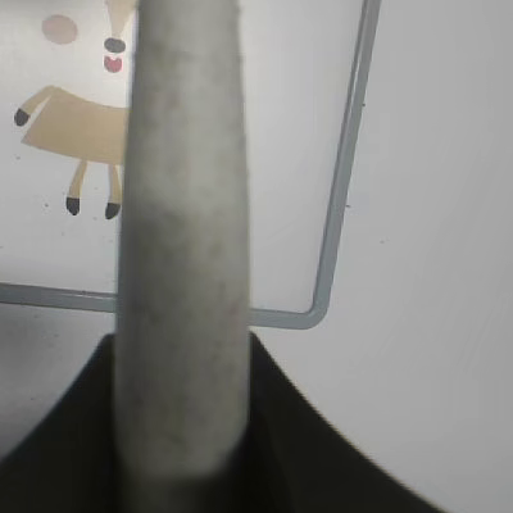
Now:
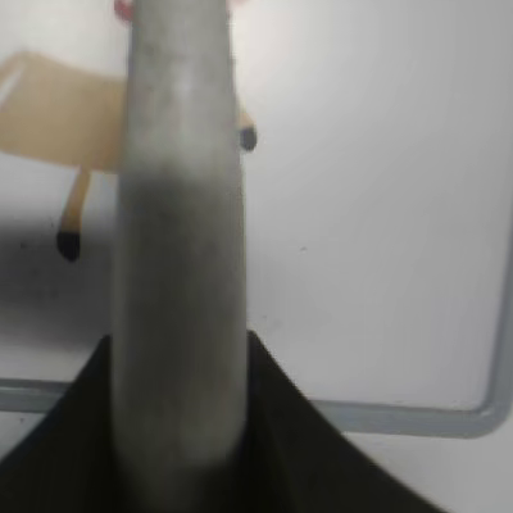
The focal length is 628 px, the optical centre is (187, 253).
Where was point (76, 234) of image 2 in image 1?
[77, 198]
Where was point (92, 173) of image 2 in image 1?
[89, 163]
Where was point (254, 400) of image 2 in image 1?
on the gripper
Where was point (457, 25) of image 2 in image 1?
[300, 87]
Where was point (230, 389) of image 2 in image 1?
on the gripper
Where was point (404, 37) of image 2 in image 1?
[271, 93]
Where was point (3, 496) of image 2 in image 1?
on the gripper
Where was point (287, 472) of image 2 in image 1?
on the gripper
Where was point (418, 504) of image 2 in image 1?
on the gripper
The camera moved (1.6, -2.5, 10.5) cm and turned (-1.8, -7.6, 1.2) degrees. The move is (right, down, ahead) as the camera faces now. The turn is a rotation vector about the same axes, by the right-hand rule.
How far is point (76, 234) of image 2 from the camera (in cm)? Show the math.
Match in image 1: (77, 198)
Lens distortion: small
Corrected for the turn = (77, 198) rotated by (1.8, 7.6, -1.2) degrees = (160, 180)
Parallax in x = 160 - 76 = 84 px
Pixels from centre = 160 - 187 = -27 px
Depth = (focal length × move right - pixels from centre × move ahead) / parallax = (628 × 1.6 - (-27) × 10.5) / 84 = (1004.8 - (-283.5)) / 84 = 1288.3 / 84 = 15.3 cm
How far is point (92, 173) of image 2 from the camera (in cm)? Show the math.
Match in image 1: (89, 163)
Lens distortion: small
Corrected for the turn = (89, 163) rotated by (1.8, 7.6, -1.2) degrees = (171, 145)
Parallax in x = 171 - 92 = 79 px
Pixels from centre = 171 - 187 = -16 px
Depth = (focal length × move right - pixels from centre × move ahead) / parallax = (628 × 1.6 - (-16) × 10.5) / 79 = (1004.8 - (-168)) / 79 = 1172.8 / 79 = 14.8 cm
